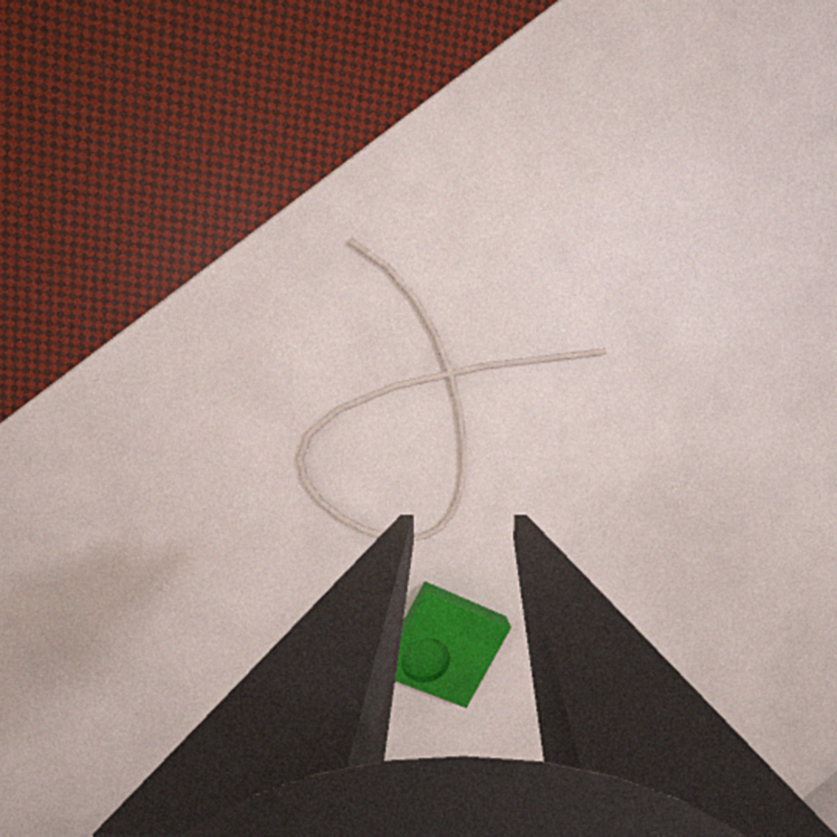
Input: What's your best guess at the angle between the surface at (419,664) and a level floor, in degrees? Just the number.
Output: 0
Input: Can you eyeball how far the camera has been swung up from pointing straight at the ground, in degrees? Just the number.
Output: 9
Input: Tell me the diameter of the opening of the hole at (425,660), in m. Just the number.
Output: 0.037
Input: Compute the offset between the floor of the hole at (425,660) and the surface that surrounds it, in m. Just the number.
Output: 0.007
